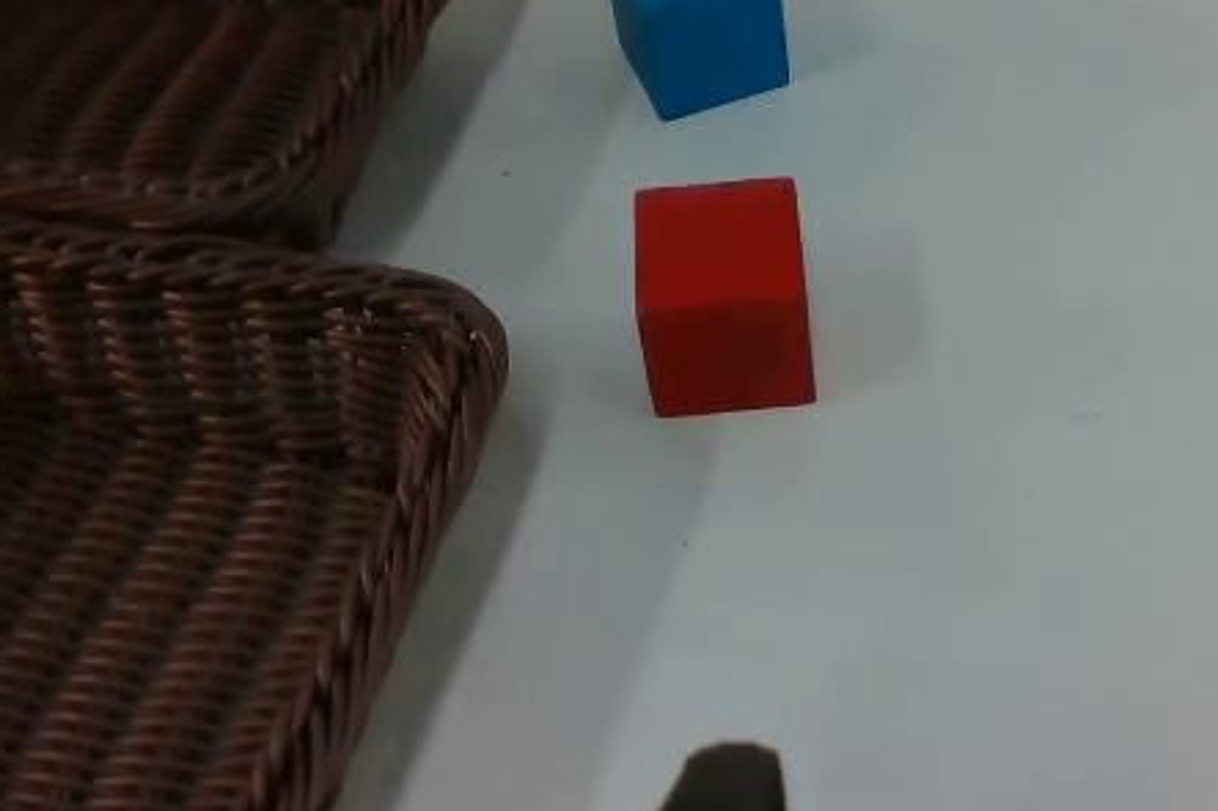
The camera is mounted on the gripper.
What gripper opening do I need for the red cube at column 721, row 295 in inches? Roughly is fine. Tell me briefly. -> Roughly 2 in.
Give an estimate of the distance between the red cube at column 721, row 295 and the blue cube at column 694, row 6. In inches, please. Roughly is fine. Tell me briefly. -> Close to 5 in.
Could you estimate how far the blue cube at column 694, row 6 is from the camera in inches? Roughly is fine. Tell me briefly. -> 22 in, roughly.
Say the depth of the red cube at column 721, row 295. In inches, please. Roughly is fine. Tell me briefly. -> It's roughly 18 in from the lens.
